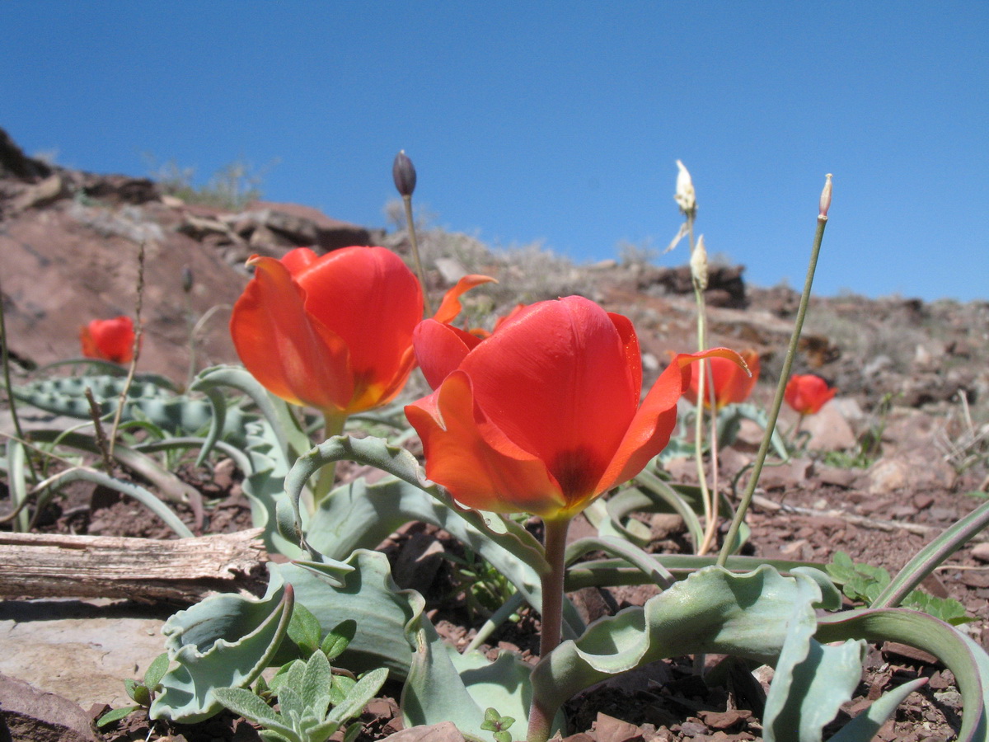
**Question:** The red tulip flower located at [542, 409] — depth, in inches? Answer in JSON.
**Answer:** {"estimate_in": 9.4}

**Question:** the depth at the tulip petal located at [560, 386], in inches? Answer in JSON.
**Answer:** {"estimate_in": 9.3}

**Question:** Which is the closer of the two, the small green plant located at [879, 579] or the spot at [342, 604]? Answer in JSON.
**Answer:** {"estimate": "spot at [342, 604]"}

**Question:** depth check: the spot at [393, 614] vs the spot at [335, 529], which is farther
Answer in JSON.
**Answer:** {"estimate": "spot at [335, 529]"}

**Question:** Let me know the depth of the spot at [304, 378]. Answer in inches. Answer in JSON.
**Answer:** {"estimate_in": 13.3}

